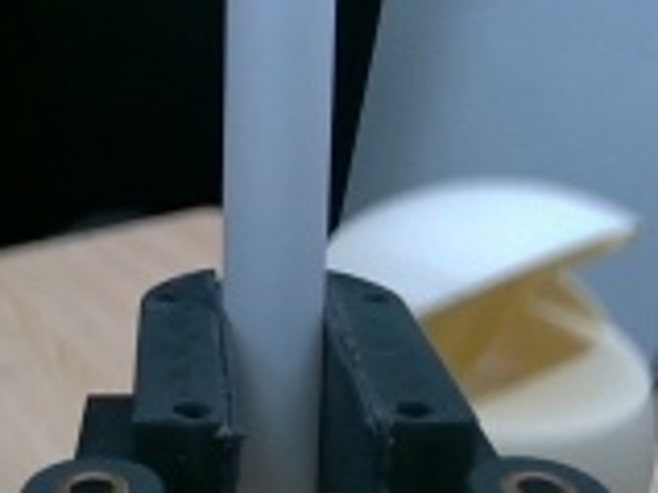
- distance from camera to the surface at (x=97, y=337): 555mm
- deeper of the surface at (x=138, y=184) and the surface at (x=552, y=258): the surface at (x=138, y=184)
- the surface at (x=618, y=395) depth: 235mm
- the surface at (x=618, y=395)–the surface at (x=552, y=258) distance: 46mm
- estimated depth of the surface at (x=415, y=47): 1859mm
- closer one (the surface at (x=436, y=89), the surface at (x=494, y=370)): the surface at (x=494, y=370)
